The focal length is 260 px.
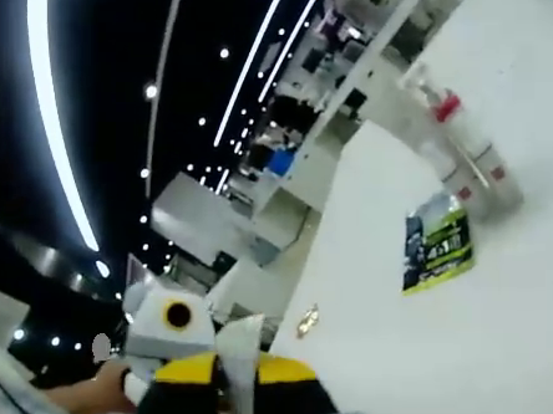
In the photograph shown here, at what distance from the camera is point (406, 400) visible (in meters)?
0.190

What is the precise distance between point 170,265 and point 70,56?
16.037 ft

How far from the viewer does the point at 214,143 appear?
5.815 m

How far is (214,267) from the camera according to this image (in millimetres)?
4850

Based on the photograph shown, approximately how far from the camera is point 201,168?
224.73 inches

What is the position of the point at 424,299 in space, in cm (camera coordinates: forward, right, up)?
(27.3, 18.8, -10.5)

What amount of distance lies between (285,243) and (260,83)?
4116 mm

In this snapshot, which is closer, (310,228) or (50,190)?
(50,190)

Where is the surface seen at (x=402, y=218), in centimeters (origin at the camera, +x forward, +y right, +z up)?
(42.2, 22.3, -1.4)

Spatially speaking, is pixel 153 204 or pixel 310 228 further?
pixel 153 204

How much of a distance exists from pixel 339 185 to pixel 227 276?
1679 mm

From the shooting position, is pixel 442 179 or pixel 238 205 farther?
pixel 238 205

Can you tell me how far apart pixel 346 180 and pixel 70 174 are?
2337mm

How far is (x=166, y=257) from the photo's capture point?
5466 mm

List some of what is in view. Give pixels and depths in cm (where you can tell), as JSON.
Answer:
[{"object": "bottles", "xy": [470, 152]}, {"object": "sachet", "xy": [239, 338]}, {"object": "packet", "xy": [440, 244], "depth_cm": 29.8}]

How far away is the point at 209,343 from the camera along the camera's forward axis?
189 mm

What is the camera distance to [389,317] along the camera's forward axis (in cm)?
30.9

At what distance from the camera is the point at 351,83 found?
7.138 ft
